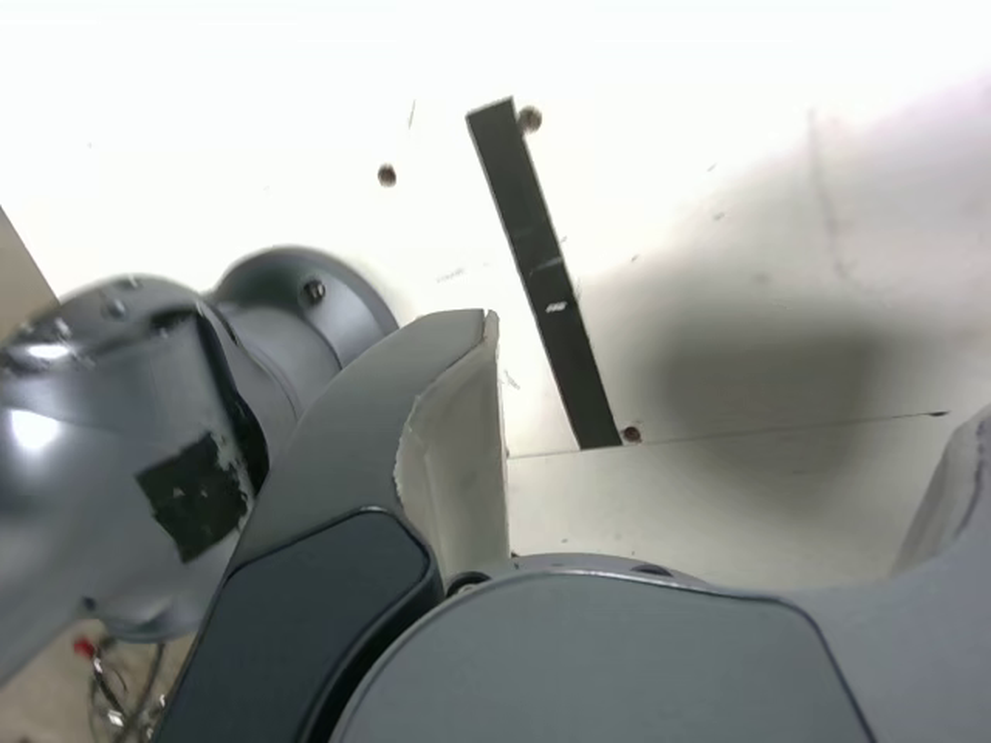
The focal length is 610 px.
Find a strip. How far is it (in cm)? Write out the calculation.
Pixel: (542, 280)
Opposite edges: (487, 105), (598, 448)
Span in pixels = √((598 − 487)² + (448 − 105)²) = 361 px
True span ≈ 14.9 cm
Distance from the camera = focal length × true span ÷ span in pixels = 610 × 14.9 ÷ 361 = 25.2 cm
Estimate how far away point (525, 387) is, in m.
0.270
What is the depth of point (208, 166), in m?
0.271
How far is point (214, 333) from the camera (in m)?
0.219
